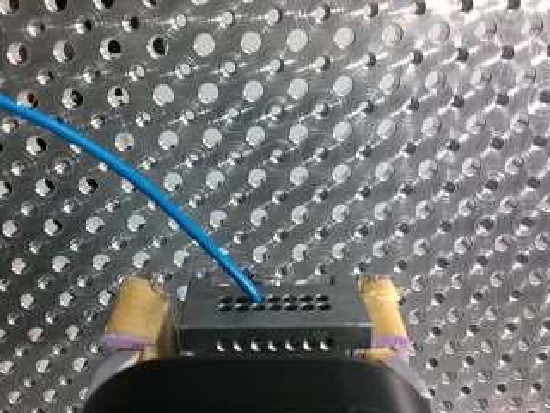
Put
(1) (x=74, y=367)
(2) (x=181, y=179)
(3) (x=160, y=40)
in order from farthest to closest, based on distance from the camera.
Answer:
(1) (x=74, y=367) → (2) (x=181, y=179) → (3) (x=160, y=40)

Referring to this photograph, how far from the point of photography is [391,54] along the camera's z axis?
24.2 centimetres

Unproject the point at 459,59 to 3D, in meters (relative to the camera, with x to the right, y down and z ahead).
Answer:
(0.084, -0.067, 0.244)

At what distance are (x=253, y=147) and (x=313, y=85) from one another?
40 mm

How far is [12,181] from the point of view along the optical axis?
24.3 centimetres

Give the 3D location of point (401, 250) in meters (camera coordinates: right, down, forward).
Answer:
(0.066, 0.023, 0.276)

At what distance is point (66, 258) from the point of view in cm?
26.3

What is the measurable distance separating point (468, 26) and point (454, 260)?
0.116 m

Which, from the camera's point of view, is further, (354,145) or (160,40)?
(354,145)

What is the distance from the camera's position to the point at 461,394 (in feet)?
1.014

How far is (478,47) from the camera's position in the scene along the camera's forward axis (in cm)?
24.3

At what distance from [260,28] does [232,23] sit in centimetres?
1.2

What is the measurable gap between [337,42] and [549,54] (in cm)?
9.7

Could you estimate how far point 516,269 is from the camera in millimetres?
282

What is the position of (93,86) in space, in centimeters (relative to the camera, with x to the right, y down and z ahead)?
(-8.3, -5.5, 23.6)

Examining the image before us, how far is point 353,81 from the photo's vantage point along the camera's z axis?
0.245 m

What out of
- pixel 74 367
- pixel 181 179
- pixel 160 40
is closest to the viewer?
pixel 160 40

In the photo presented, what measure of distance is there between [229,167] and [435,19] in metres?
0.115

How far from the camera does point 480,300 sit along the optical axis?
0.944 feet

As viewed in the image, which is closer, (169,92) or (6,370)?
(169,92)

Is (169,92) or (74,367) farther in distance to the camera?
(74,367)

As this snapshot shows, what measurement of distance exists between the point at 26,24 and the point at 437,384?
0.936 feet

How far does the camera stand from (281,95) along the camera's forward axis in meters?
0.245
